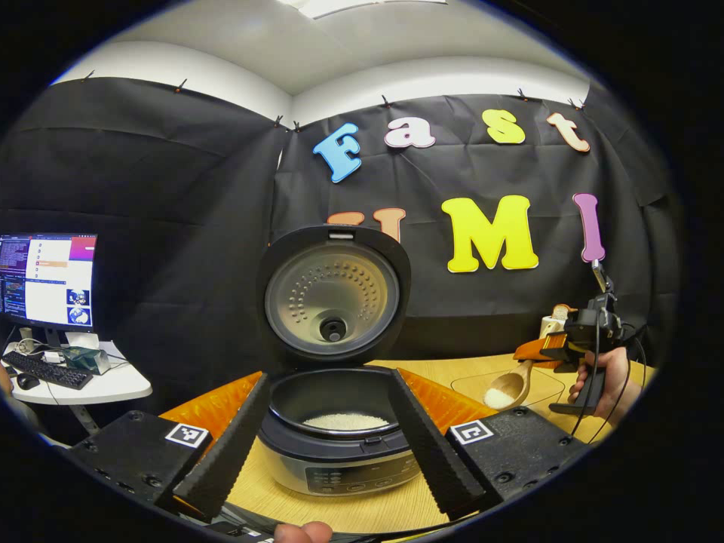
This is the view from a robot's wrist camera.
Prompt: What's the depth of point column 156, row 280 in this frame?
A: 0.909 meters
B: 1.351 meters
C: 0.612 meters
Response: C

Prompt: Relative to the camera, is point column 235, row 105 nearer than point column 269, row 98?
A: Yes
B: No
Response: A

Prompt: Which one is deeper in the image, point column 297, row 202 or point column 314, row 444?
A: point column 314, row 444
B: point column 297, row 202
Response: B

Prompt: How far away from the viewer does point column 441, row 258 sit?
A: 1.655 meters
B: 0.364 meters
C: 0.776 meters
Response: C

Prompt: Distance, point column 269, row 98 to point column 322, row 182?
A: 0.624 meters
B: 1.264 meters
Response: B

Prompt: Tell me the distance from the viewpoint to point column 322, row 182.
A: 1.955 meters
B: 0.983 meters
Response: B

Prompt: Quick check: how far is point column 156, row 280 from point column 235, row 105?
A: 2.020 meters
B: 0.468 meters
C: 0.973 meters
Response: C

